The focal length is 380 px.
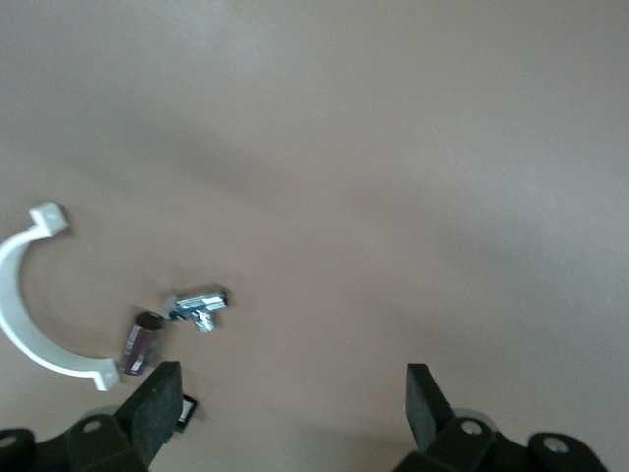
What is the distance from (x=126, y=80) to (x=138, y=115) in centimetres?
3.0

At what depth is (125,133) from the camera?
340mm

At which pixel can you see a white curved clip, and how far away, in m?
(19, 314), 0.398 m

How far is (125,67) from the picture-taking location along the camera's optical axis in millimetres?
323

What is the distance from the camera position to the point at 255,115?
1.072ft

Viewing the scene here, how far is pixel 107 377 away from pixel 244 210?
23.7 cm

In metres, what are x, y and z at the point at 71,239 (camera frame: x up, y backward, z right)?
(0.001, -0.375, -0.245)

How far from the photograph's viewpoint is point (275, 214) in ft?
1.152

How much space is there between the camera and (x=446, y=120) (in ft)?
1.036

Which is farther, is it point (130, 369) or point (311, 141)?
point (130, 369)

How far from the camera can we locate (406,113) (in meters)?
0.317

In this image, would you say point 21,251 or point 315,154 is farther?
point 21,251

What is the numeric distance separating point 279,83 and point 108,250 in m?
0.232

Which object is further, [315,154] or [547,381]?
[547,381]

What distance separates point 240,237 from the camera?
0.360m

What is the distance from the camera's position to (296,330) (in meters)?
0.385

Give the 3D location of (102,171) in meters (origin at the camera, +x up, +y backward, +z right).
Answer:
(0.064, -0.352, -0.200)

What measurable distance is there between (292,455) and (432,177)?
34.4 cm
